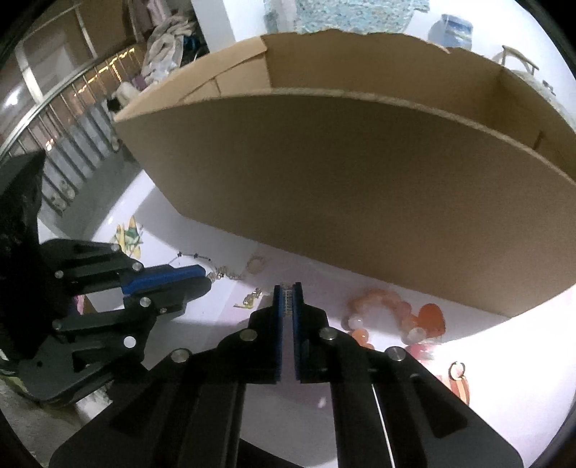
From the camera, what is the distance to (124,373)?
2.74 inches

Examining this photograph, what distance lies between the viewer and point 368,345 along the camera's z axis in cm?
10.9

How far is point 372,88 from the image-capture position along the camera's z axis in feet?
0.663

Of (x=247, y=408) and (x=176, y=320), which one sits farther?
(x=176, y=320)

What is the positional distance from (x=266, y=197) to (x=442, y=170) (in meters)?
0.074

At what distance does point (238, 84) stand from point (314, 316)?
0.790 ft

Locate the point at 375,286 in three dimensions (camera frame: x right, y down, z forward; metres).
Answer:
(0.056, 0.030, 0.128)

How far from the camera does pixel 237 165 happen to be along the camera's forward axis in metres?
0.086

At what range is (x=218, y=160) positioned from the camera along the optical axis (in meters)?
0.089

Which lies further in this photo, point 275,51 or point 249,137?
point 275,51

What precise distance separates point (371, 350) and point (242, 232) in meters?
0.118

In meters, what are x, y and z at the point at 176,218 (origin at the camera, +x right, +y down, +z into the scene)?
(-0.105, -0.019, 0.196)

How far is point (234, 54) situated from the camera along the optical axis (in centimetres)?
17.3

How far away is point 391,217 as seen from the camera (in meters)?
0.074

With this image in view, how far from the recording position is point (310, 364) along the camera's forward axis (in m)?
0.069

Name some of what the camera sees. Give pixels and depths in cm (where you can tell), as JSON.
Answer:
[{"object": "pink bead bracelet", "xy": [382, 310]}, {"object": "small hoop", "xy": [456, 369]}, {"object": "orange heart", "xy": [430, 319], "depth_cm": 10.8}]

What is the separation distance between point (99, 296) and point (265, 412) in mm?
200

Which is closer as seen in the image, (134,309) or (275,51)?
(134,309)
